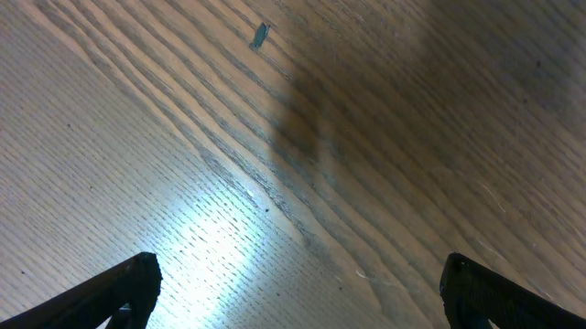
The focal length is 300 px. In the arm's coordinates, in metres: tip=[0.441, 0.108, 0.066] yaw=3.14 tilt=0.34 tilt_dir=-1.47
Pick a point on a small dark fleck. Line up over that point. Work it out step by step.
Small dark fleck: at (263, 28)
Where the gripper would land: (298, 206)
Offset right in the image: about -0.021 m
Offset up in the image: about 0.100 m
Image right, in the arm's axes = (cos(yaw), sin(yaw)) = (cos(3.14), sin(3.14)) = (-1.000, 0.002)
Image up, in the arm's axes = (-sin(yaw), cos(yaw)) = (-0.002, -1.000)
Move = offset right * image right + offset up * image up = -0.021 * (-1.000, 0.002) + 0.100 * (-0.002, -1.000) = (0.021, -0.100) m
Target = tip + move = (0.441, 0.108) + (0.021, -0.100) = (0.462, 0.008) m
Length of the move = sqrt(0.021^2 + (-0.100)^2) = 0.102 m
Lined up to begin with (within 0.02 m)? 0.102 >= 0.02, so no
